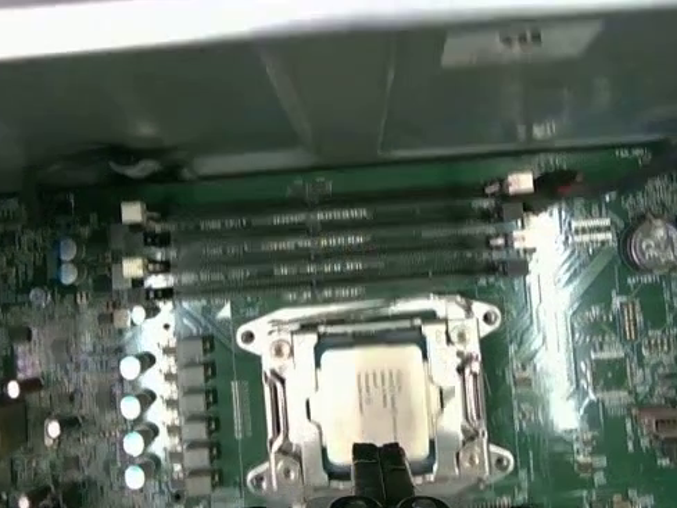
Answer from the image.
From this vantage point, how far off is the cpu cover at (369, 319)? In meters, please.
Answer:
0.211 m
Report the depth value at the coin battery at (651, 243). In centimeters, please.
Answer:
20.6 cm
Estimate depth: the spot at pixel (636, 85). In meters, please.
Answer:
0.140 m
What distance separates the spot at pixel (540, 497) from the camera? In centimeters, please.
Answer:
21.1 cm
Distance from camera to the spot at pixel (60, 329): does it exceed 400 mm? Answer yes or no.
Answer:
no
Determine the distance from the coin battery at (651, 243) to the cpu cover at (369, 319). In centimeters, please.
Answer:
11.2 cm
